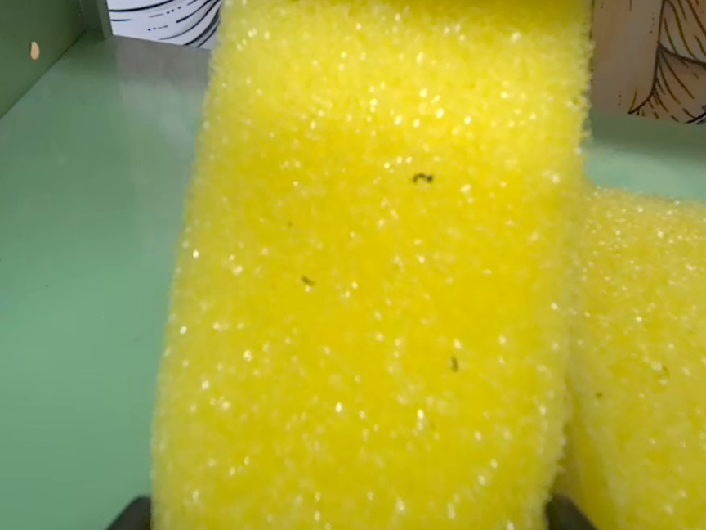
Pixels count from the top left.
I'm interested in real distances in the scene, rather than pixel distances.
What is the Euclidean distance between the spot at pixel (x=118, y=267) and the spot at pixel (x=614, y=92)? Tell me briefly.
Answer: Roughly 324mm.
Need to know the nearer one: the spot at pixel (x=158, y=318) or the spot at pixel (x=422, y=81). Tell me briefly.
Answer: The nearer one is the spot at pixel (x=422, y=81).
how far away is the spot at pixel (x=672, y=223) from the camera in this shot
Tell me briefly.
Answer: I'd say 154mm.
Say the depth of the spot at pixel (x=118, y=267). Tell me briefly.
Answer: Roughly 148mm from the viewpoint.
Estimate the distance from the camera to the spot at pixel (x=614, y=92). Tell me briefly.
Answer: Around 348mm.
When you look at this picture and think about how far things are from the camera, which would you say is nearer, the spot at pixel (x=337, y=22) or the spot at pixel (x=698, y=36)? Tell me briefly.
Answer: Looks like the spot at pixel (x=337, y=22).
